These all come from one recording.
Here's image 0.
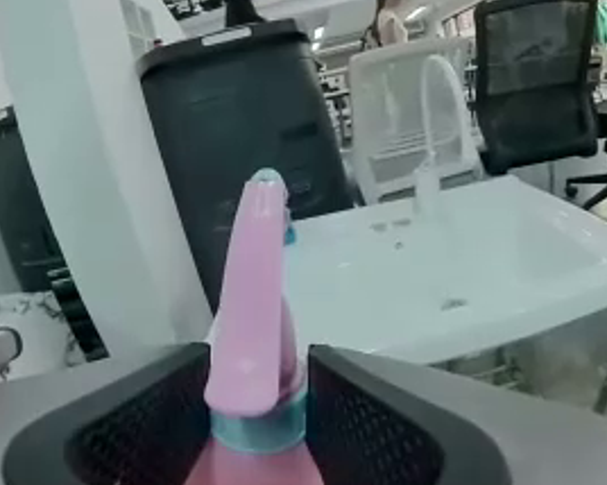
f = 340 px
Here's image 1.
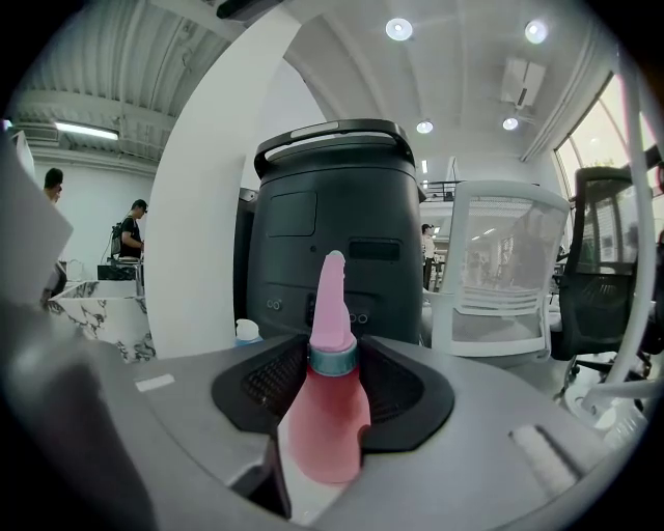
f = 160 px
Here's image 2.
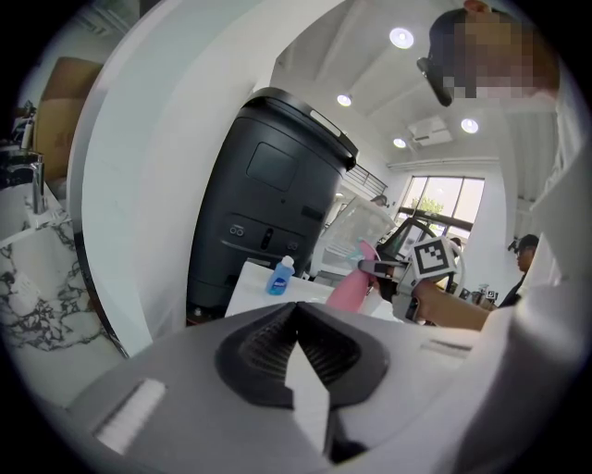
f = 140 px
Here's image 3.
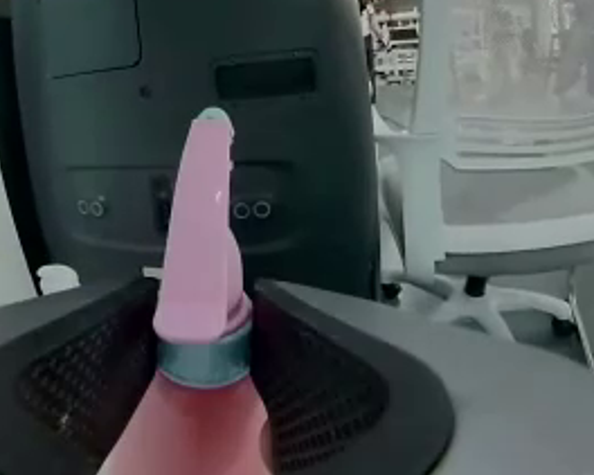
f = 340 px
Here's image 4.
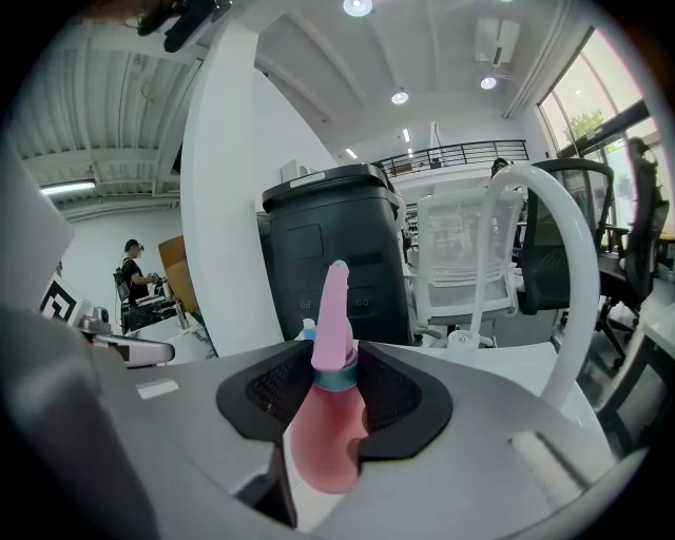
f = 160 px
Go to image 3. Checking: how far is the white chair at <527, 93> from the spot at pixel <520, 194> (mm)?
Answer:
158 mm
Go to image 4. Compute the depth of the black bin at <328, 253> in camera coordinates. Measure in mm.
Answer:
575 mm
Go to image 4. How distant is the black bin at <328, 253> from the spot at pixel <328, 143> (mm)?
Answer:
6226 mm
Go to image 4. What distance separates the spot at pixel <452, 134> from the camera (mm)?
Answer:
3540 mm
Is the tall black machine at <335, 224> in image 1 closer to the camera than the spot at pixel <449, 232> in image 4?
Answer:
yes
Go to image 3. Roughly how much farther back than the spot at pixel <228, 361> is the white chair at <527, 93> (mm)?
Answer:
353 mm
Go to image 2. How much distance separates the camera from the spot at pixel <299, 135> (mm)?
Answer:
421 mm
